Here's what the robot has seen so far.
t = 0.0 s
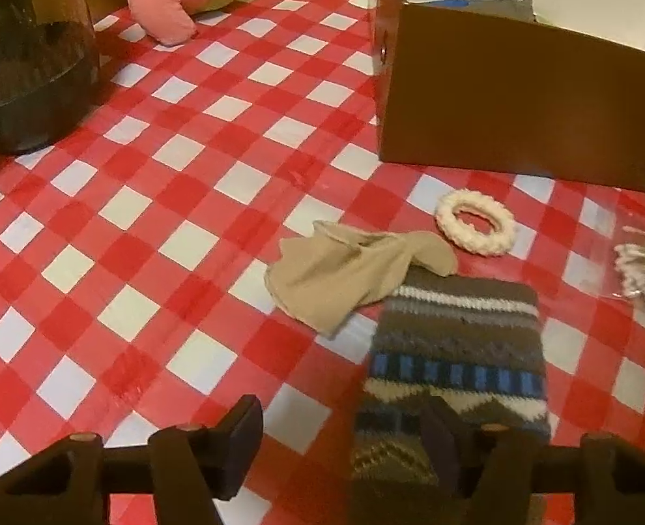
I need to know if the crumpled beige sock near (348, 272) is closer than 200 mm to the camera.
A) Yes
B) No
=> B
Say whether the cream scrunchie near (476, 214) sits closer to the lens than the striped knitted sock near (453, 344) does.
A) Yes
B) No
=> B
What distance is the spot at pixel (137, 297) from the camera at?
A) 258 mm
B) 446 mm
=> A
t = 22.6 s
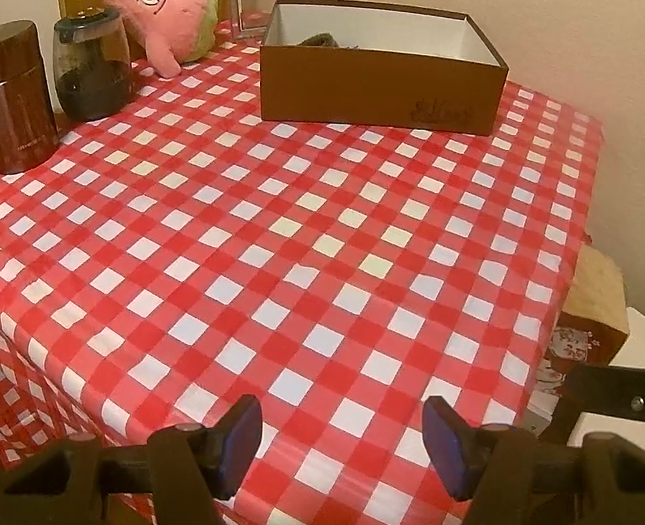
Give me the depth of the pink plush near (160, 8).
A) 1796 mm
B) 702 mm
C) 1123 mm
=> B
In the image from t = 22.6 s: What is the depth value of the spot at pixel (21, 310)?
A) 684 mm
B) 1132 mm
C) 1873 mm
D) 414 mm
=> D
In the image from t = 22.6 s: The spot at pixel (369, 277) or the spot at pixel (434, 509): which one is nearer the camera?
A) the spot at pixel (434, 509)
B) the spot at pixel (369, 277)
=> A
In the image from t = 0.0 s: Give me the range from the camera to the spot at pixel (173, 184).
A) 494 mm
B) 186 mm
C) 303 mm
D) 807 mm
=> C
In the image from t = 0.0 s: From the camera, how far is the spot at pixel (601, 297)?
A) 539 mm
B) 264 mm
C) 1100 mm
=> B
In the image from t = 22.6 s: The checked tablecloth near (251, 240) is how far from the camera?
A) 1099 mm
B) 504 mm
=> B
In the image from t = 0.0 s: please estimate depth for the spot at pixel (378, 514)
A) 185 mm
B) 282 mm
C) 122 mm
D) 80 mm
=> A
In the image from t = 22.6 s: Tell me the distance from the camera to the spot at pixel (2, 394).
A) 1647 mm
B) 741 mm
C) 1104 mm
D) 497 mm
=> B
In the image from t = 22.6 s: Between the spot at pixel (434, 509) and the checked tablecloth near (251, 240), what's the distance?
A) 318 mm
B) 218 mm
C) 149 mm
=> A
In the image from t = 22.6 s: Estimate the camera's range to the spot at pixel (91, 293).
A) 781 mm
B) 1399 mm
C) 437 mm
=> C
